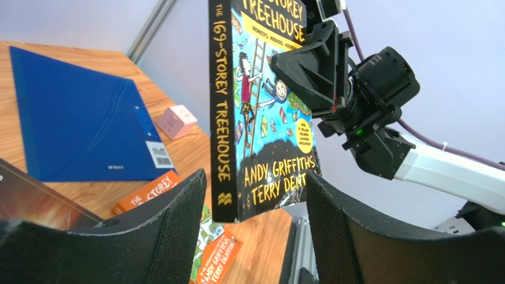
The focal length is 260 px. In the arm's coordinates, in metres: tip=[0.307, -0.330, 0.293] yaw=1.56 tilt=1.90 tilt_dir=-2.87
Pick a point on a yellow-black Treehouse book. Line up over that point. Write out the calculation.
Yellow-black Treehouse book: pixel (263, 153)
Spot straight below the gripper: (247, 184)
Error right in the image ~ 0.004 m
Error up in the image ~ 0.027 m
Image right, in the arm's axes = (cos(yaw), sin(yaw)) = (cos(1.56), sin(1.56)) = (0.011, 1.000)
Image up, in the arm's axes = (-sin(yaw), cos(yaw)) = (-1.000, 0.011)
Move = error right * image right + error up * image up = 0.004 * (0.011, 1.000) + 0.027 * (-1.000, 0.011) = (-0.027, 0.004) m
New position = tip + move = (0.307, -0.330) + (-0.027, 0.004) = (0.280, -0.326) m
Distance to move = sqrt((-0.027)**2 + 0.004**2) = 0.027 m
Lined up already (within 0.02 m)? 0.027 >= 0.02, so no
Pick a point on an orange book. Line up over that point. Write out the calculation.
Orange book: pixel (169, 180)
Spot straight below the gripper: (247, 184)
Error right in the image ~ -0.012 m
Error up in the image ~ 0.269 m
Image right, in the arm's axes = (cos(yaw), sin(yaw)) = (cos(1.56), sin(1.56)) = (0.011, 1.000)
Image up, in the arm's axes = (-sin(yaw), cos(yaw)) = (-1.000, 0.011)
Move = error right * image right + error up * image up = -0.012 * (0.011, 1.000) + 0.269 * (-1.000, 0.011) = (-0.269, -0.009) m
New position = tip + move = (0.307, -0.330) + (-0.269, -0.009) = (0.038, -0.339) m
Distance to move = sqrt((-0.269)**2 + (-0.009)**2) = 0.269 m
Lined up already (within 0.02 m)? 0.269 >= 0.02, so no
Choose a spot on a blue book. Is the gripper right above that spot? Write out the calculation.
Blue book: pixel (92, 141)
Spot straight below the gripper: (247, 184)
Error right in the image ~ -0.157 m
Error up in the image ~ 0.272 m
Image right, in the arm's axes = (cos(yaw), sin(yaw)) = (cos(1.56), sin(1.56)) = (0.011, 1.000)
Image up, in the arm's axes = (-sin(yaw), cos(yaw)) = (-1.000, 0.011)
Move = error right * image right + error up * image up = -0.157 * (0.011, 1.000) + 0.272 * (-1.000, 0.011) = (-0.274, -0.154) m
New position = tip + move = (0.307, -0.330) + (-0.274, -0.154) = (0.033, -0.484) m
Distance to move = sqrt((-0.274)**2 + (-0.154)**2) = 0.314 m
Lined up (within 0.02 m)? 0.314 >= 0.02, so no
